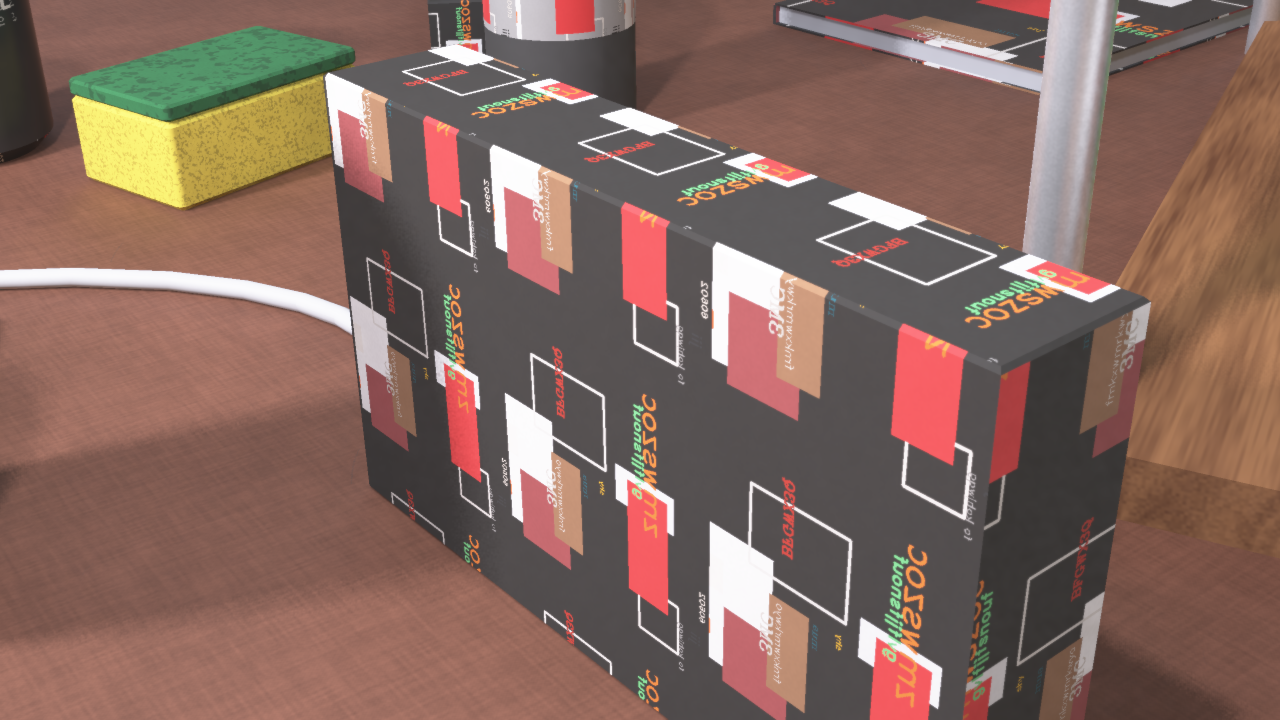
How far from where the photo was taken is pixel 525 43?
0.572 meters

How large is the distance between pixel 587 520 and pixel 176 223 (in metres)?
0.284

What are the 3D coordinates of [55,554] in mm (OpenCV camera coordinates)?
(-133, 44, 342)

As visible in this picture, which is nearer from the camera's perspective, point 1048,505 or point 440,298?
point 1048,505

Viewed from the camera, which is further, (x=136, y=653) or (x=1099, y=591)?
(x=136, y=653)

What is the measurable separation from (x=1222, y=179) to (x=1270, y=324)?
0.110 m

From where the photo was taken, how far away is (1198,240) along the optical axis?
451 millimetres

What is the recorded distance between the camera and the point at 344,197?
1.074ft

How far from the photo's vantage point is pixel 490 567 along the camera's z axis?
328 millimetres

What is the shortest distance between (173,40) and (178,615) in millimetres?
472

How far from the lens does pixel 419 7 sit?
0.775 metres

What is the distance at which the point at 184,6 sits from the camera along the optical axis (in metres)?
0.783

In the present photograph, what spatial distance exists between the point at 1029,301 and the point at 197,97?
0.378 m

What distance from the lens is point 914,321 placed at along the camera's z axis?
0.208 metres

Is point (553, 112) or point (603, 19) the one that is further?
point (603, 19)

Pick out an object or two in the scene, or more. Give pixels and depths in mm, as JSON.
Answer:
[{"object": "box", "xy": [728, 404], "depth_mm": 243}]

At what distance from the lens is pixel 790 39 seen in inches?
28.05

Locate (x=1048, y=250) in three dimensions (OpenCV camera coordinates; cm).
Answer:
(8.8, -2.4, 32.3)
